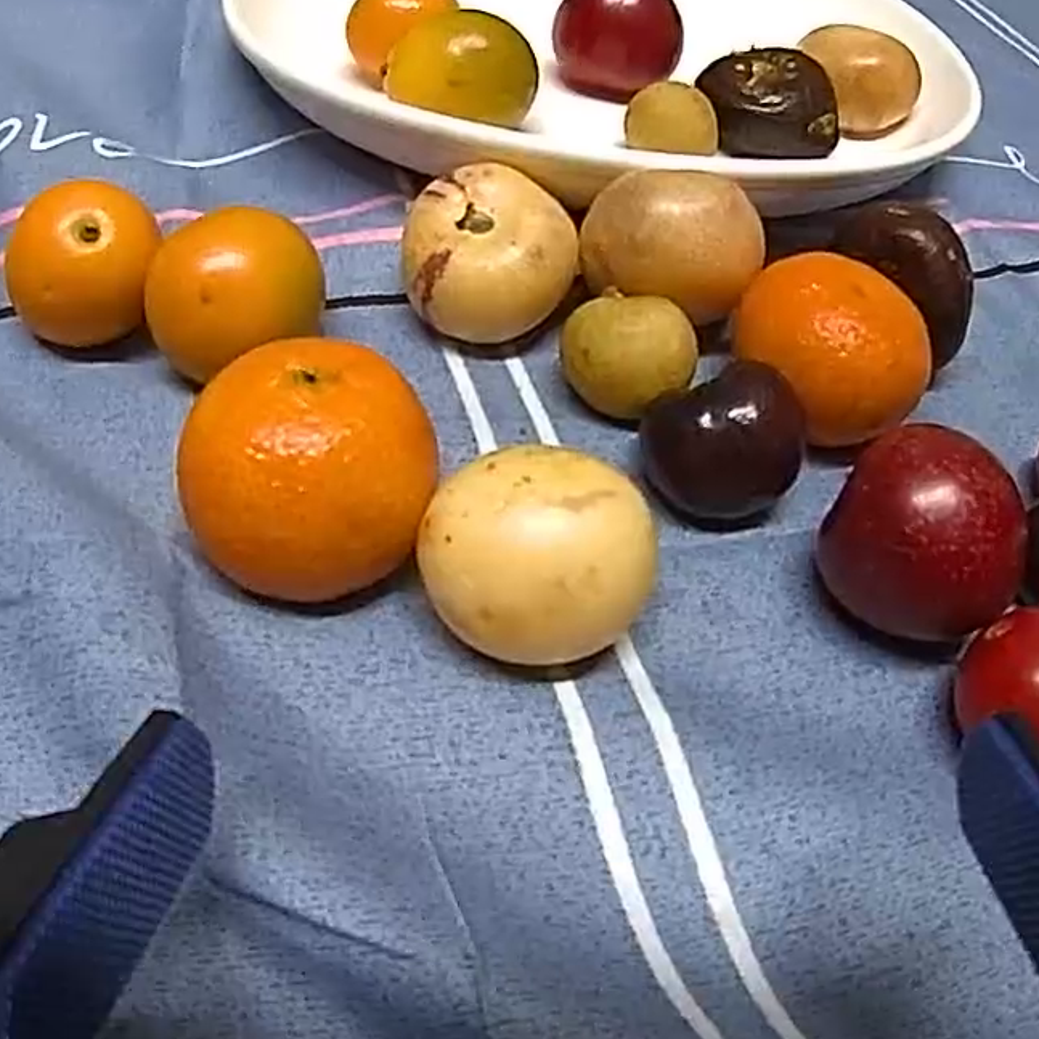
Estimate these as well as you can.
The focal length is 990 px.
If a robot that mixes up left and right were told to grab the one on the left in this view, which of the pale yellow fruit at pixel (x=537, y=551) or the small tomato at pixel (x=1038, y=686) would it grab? The small tomato.
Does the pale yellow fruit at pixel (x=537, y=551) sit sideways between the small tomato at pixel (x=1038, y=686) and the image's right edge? No.
